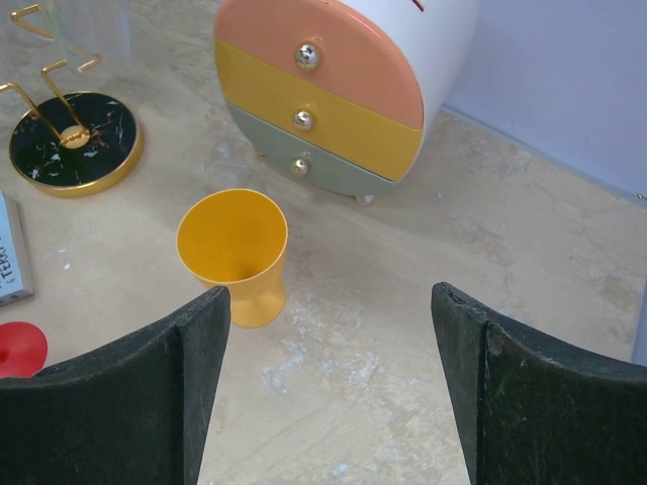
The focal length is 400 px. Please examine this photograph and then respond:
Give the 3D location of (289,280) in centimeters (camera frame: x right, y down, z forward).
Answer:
(-4.8, 3.8, 46.9)

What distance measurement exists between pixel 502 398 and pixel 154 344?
79mm

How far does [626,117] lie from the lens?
1.667 ft

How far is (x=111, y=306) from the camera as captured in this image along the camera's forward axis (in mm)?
439

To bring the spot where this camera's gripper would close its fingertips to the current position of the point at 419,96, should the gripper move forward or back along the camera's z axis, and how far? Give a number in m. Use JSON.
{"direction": "forward", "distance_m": 0.177}

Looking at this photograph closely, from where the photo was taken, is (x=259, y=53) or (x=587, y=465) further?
(x=259, y=53)

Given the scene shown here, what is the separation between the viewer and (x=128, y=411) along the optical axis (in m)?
0.08

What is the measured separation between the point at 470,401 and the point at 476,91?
1.886 ft

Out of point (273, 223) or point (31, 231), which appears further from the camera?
point (31, 231)

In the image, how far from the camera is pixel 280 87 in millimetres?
385

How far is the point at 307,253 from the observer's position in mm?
485

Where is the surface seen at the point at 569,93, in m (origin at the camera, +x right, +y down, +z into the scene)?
(0.316, -0.204, 0.517)

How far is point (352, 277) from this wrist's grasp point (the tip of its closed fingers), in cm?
33.0

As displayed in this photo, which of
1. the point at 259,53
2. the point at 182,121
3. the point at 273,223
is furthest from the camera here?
the point at 182,121

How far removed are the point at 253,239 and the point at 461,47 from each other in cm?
27.8

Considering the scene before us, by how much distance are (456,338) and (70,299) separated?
459 millimetres

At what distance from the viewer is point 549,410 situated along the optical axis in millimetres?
68

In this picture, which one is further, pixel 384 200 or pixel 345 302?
pixel 384 200

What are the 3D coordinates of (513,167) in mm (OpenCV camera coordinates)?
(263, -116, 567)

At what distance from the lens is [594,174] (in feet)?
1.91

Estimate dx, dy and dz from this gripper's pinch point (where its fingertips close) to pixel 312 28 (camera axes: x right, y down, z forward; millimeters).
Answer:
(-13, -192, 167)

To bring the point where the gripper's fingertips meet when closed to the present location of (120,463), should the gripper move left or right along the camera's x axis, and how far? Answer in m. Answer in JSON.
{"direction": "left", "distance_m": 0.039}

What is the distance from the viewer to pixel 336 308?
1.510 feet

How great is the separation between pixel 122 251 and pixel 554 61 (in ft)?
1.91

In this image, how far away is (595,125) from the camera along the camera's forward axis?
0.54 m

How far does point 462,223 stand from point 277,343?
0.28 m

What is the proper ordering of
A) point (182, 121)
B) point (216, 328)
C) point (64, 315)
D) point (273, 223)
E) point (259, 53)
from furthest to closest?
point (182, 121) > point (64, 315) > point (259, 53) > point (273, 223) > point (216, 328)
